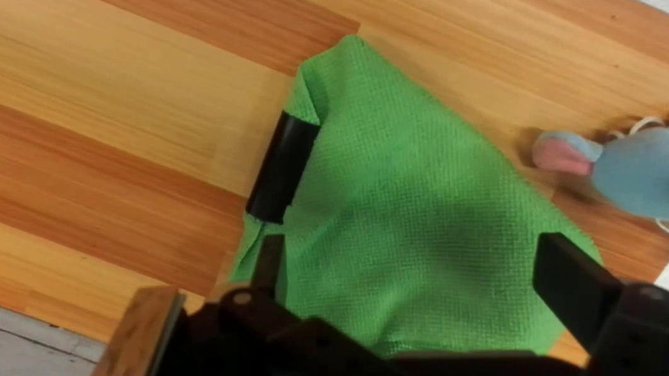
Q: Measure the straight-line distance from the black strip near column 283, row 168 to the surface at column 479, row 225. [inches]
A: 3.6 inches
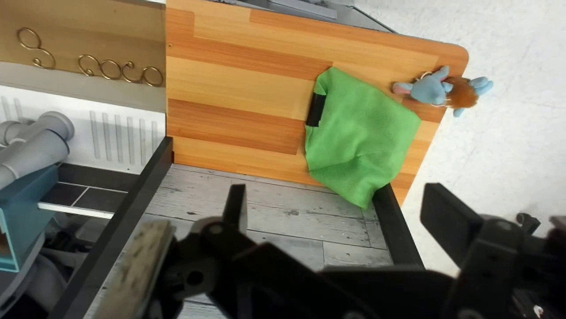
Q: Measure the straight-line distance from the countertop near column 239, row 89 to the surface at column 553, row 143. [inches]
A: 52.2 inches
